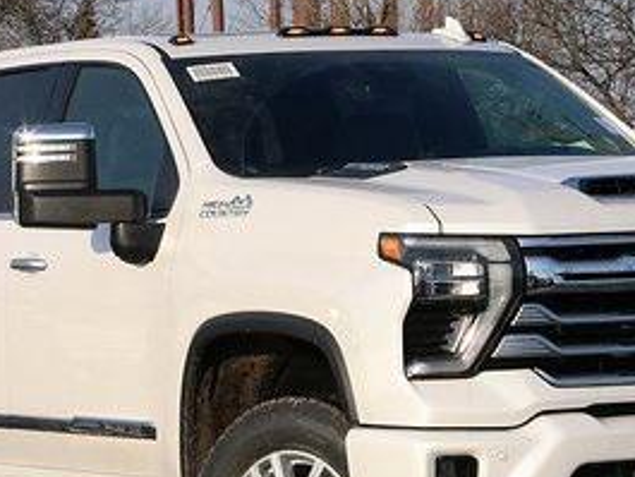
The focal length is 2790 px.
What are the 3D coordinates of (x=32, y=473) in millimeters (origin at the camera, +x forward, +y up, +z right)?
(9056, -760, -923)

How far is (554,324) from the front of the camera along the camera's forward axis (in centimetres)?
740

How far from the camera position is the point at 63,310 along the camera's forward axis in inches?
346

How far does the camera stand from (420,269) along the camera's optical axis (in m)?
7.40

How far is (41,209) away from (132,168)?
0.48 metres

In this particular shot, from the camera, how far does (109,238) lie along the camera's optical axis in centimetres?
861

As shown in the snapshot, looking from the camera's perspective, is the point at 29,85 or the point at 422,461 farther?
the point at 29,85

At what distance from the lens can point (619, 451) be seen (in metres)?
7.34

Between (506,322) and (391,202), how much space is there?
0.50 m

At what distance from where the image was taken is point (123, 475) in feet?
28.4

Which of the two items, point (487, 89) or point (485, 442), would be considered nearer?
point (485, 442)

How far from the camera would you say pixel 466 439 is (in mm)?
7300

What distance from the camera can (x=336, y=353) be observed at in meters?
7.57

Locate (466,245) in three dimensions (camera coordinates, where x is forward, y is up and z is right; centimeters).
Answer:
(740, -2, 39)

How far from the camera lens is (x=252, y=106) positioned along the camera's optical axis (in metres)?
8.85

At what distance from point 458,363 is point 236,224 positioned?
3.45 ft

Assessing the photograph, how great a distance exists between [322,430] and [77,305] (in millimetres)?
1354

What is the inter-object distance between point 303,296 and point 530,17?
53310 mm

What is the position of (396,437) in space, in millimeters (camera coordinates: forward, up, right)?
(7371, -524, 208)

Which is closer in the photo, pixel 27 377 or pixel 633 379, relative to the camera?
pixel 633 379

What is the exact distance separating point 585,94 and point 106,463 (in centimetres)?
219
